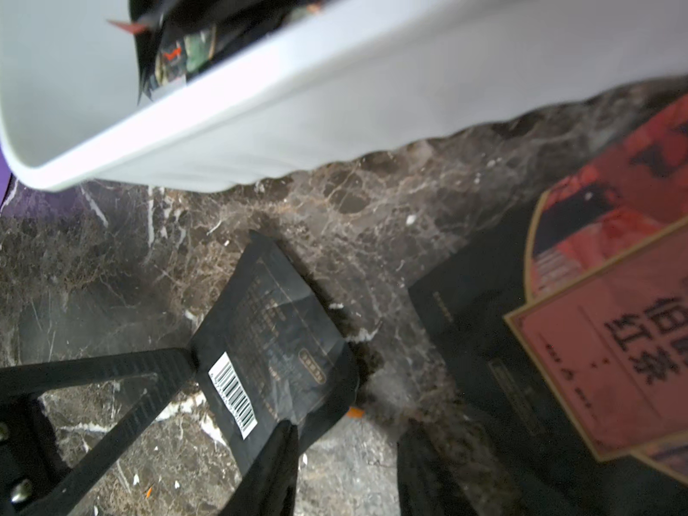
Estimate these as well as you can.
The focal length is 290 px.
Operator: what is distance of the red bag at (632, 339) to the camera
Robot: Somewhere near 0.069 m.
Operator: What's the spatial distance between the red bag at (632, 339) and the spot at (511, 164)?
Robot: That's roughly 0.050 m.
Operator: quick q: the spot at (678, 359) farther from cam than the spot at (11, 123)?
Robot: no
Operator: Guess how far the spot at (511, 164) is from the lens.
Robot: 0.084 m from the camera.
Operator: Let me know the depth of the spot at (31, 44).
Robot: I'd estimate 0.107 m.
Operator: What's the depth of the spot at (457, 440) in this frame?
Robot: I'd estimate 0.090 m.
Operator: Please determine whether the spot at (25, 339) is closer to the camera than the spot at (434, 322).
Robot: no
